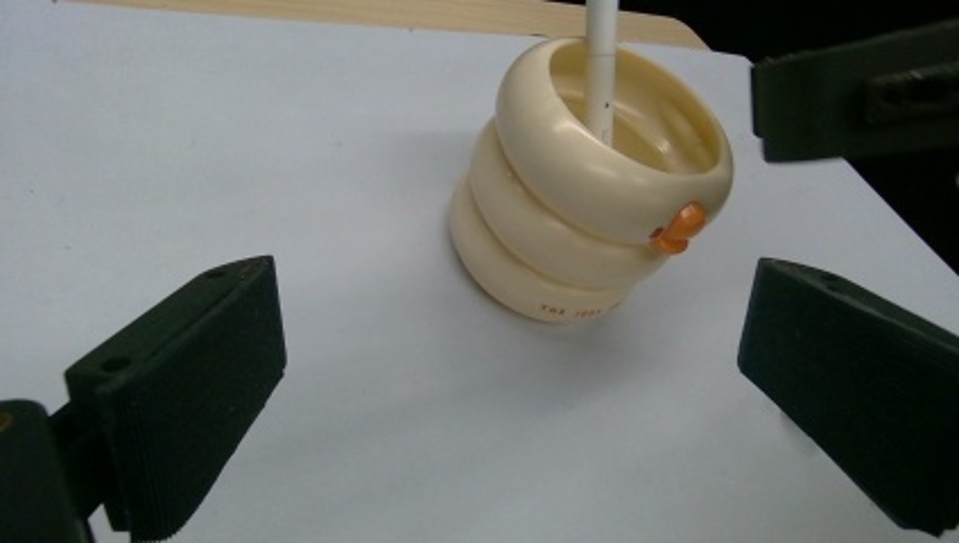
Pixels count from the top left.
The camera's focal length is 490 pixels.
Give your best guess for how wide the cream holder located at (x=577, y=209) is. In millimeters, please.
95 millimeters.
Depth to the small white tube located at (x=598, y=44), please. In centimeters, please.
19.9 centimeters.
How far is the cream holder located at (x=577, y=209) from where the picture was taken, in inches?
6.9 inches.
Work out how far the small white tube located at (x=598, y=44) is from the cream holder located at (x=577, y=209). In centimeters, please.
7.5 centimeters.
